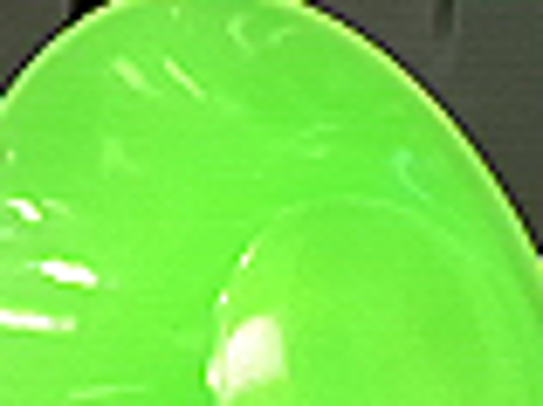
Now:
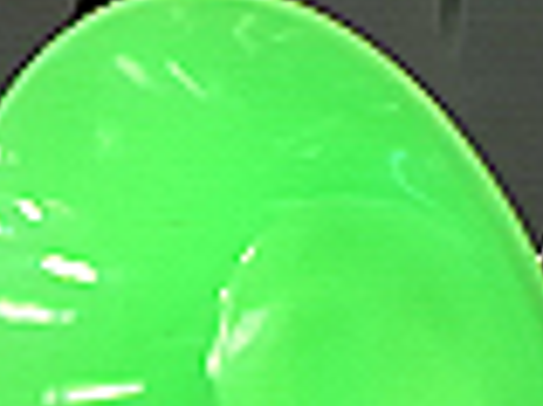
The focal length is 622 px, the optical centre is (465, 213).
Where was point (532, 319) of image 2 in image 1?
moved
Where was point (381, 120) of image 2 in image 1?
moved
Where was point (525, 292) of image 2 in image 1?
moved
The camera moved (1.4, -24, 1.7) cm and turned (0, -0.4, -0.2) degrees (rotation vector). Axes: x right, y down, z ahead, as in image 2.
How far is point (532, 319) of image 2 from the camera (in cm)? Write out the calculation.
Match in image 1: it moved, so can't triangulate
Depth: about 12.5 cm
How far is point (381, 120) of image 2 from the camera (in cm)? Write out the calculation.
Match in image 1: it moved, so can't triangulate
Depth: about 13.7 cm
